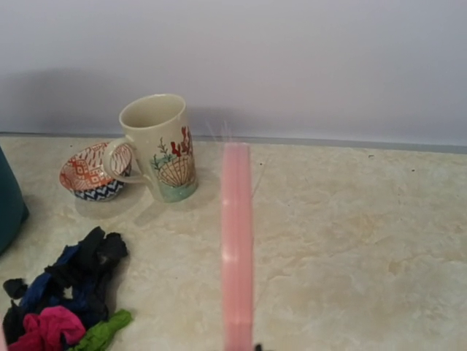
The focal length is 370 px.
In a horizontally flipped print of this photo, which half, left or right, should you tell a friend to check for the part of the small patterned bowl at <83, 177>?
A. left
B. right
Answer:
B.
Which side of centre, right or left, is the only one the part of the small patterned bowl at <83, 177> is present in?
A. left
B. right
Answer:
A.
